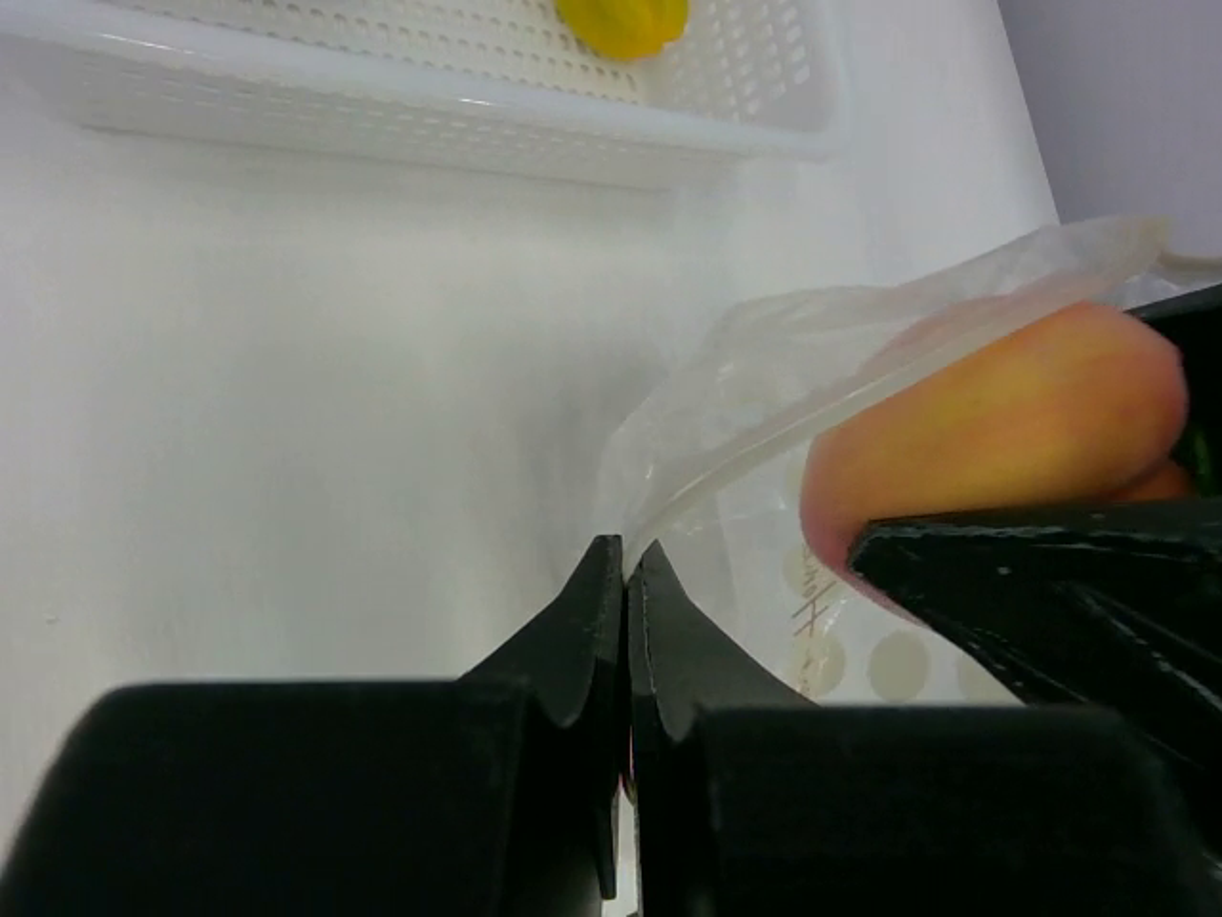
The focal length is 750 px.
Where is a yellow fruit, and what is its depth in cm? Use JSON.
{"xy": [621, 29], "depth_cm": 36.9}
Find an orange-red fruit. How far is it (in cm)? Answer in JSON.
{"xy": [1066, 409], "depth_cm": 12.8}
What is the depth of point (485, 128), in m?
0.29
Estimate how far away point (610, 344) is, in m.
0.37
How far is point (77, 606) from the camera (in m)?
0.24
